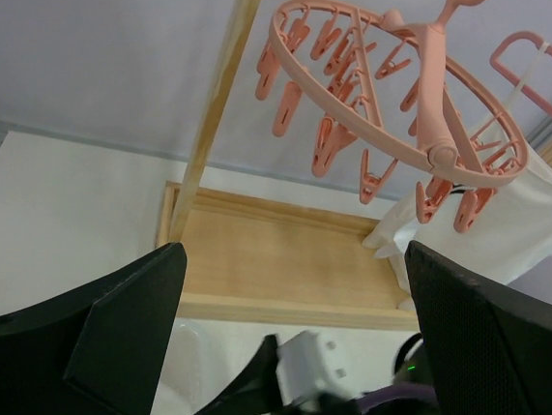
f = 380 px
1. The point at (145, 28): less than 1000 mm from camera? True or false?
true
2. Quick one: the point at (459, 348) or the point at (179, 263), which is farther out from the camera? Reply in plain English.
Between the point at (179, 263) and the point at (459, 348), the greater distance from the camera belongs to the point at (179, 263).
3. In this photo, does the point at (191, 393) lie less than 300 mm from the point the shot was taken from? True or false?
false
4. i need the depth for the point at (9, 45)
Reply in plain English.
The estimated depth of the point at (9, 45) from the camera is 624 mm.
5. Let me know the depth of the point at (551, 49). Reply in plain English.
In this image, the depth of the point at (551, 49) is roughly 538 mm.
